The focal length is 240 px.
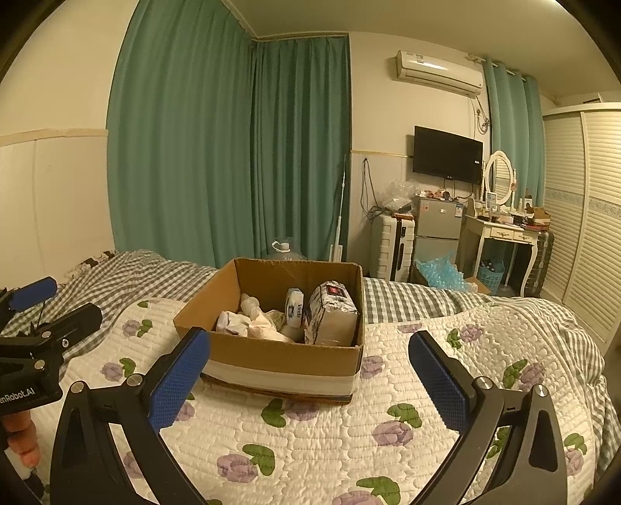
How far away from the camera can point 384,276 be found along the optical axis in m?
1.912

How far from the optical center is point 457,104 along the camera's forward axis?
1627 mm

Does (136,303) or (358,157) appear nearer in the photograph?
(136,303)

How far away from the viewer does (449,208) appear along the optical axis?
1663mm

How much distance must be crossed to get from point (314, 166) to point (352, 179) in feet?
1.246

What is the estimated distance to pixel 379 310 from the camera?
1.493 ft

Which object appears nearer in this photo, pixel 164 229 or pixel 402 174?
pixel 164 229

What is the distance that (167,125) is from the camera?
37.32 inches

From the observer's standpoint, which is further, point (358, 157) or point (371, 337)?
point (358, 157)

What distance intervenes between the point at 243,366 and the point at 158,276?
0.457 m

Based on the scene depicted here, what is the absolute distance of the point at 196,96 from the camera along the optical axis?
3.666ft

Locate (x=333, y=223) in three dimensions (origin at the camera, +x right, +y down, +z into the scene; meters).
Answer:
(0.220, -0.375, 2.268)

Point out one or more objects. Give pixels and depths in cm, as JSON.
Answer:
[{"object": "brown cardboard box", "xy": [279, 355], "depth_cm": 24.2}, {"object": "white quilt", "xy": [329, 438], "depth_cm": 23.2}]

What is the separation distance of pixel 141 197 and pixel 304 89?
1897mm

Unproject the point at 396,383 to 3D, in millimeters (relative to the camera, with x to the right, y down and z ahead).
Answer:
(124, 175, 298)

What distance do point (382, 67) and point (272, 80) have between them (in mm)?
1109

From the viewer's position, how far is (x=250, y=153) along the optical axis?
2076 millimetres

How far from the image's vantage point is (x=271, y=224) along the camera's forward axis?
7.668 feet
